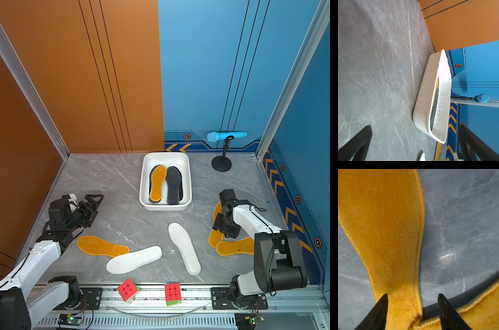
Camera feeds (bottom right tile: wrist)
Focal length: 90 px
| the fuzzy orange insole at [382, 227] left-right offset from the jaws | 3.2 cm left |
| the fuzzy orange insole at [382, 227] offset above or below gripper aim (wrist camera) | 6.5 cm up |
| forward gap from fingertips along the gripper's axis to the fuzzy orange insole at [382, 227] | 2.6 cm |
